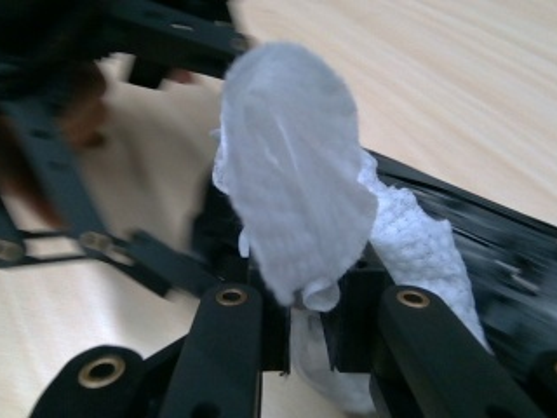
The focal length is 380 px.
Quick one: depth of the white wipe at pixel x=295, y=190 (m)? Number only. Answer: 0.079
Straight-line distance, the white wipe at pixel x=295, y=190 to the spot at x=180, y=178 (m)? Number only. Answer: 0.113
Camera-to-spot at x=355, y=227 range (m)? Number only. Answer: 0.084
Give me the range from the camera to the spot at x=387, y=307. I need it in m. Number only. Answer: 0.069
Distance from camera to the spot at x=489, y=68 minus distance to the spot at x=180, y=178: what is it (m)? Number only. Answer: 0.034
Depth estimate for the spot at x=0, y=246, please. I need it in m. Number only. Answer: 0.094
Which is nearer to the camera, would you say: the spot at x=354, y=274 or the spot at x=155, y=33? Answer: spot at x=354, y=274
